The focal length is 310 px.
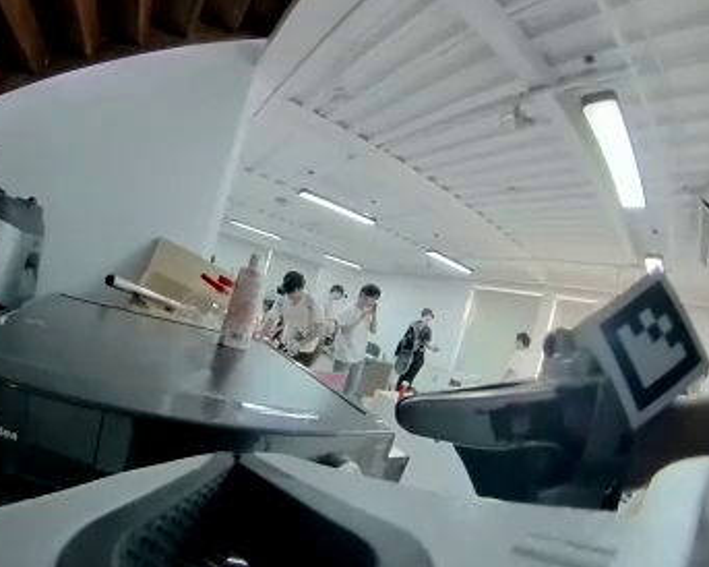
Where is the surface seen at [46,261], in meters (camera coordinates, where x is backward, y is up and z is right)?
(-1.044, 0.140, -1.476)

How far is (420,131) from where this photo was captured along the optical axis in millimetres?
2771

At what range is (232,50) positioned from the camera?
1601mm

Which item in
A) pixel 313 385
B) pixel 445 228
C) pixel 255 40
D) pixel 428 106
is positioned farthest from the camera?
pixel 445 228

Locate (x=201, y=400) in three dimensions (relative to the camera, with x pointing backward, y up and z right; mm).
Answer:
(-306, -133, -164)

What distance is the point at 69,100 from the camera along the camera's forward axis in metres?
1.02

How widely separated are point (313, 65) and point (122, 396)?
2.52 m

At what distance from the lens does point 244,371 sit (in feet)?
1.61

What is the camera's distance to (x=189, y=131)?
4.911 feet

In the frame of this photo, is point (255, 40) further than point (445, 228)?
No

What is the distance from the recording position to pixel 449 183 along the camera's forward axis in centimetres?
362.9

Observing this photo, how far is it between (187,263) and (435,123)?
2.28 metres

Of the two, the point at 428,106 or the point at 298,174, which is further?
the point at 298,174

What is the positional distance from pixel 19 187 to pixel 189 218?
0.93 metres

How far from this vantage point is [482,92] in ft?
6.92

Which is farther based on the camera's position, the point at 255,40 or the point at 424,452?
the point at 424,452

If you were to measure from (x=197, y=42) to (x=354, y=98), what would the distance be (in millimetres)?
1341

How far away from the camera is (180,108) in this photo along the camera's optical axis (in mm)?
1441

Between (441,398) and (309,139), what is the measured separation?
3.31 meters

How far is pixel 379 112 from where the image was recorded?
2.59m

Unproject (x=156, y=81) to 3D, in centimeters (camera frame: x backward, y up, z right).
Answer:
(-131.8, 114.9, -97.7)

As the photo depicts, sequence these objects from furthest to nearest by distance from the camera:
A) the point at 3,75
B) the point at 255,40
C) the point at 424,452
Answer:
the point at 424,452, the point at 255,40, the point at 3,75

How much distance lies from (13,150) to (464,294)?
21.141 ft
